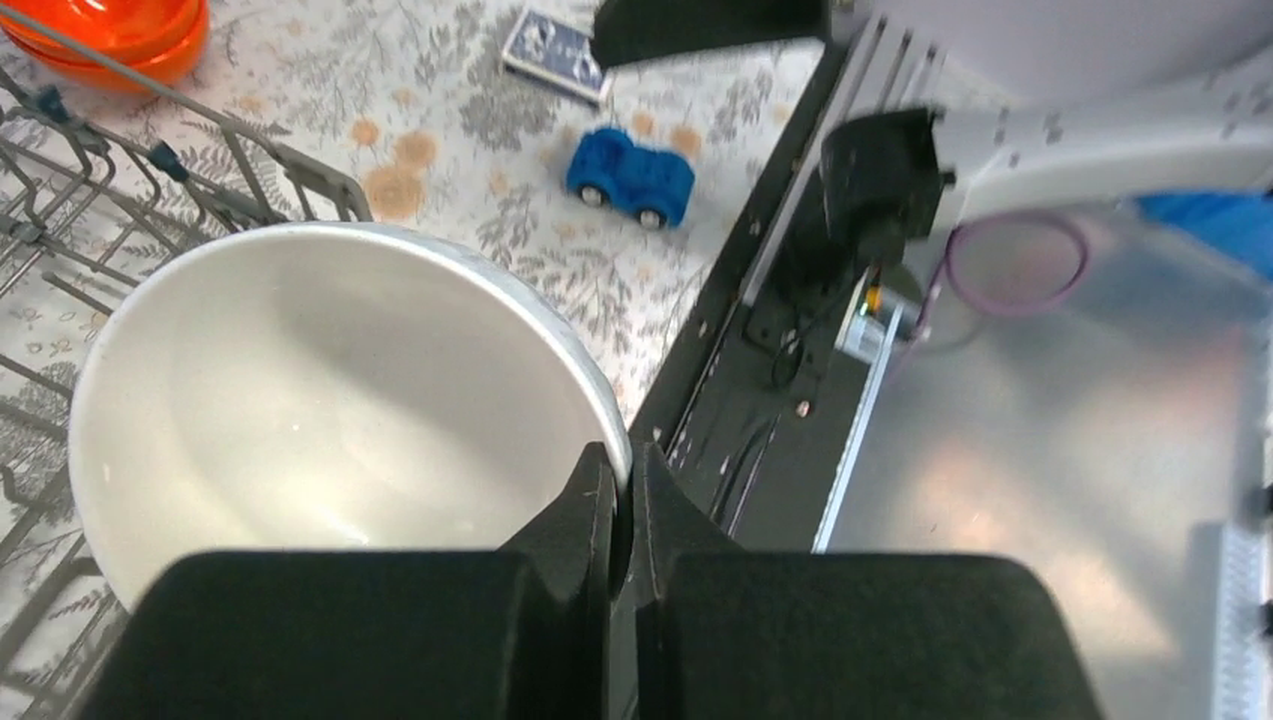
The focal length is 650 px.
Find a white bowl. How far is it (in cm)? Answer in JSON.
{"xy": [343, 393], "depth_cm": 17.7}
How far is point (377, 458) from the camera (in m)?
0.185
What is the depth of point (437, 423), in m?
0.185
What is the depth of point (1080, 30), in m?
0.598
